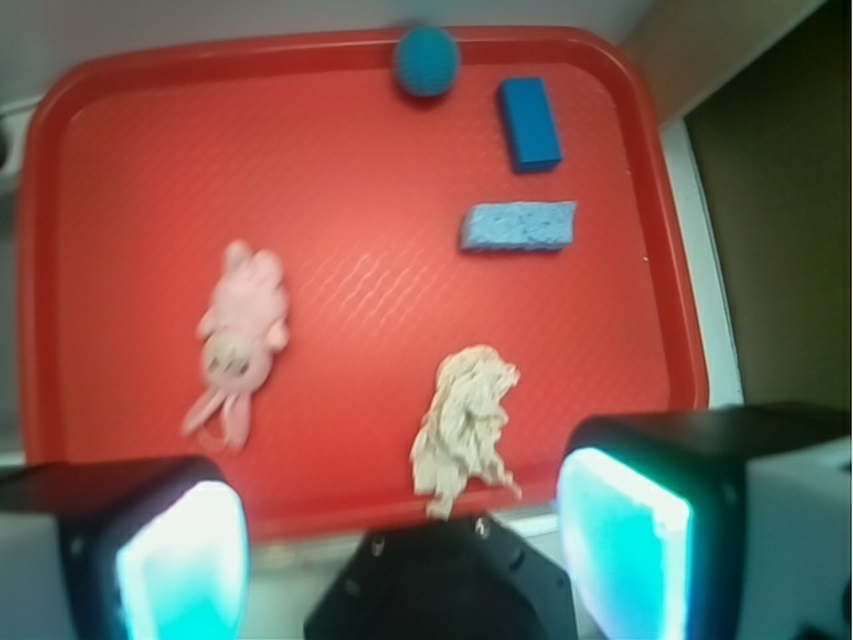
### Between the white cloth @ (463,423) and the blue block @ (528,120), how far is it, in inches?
7.6 inches

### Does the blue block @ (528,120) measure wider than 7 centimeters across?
no

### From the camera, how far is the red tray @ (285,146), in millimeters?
275 millimeters

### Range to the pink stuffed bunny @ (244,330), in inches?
9.5 inches

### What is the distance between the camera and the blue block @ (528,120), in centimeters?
27.7 centimeters

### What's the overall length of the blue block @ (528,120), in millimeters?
62 millimeters

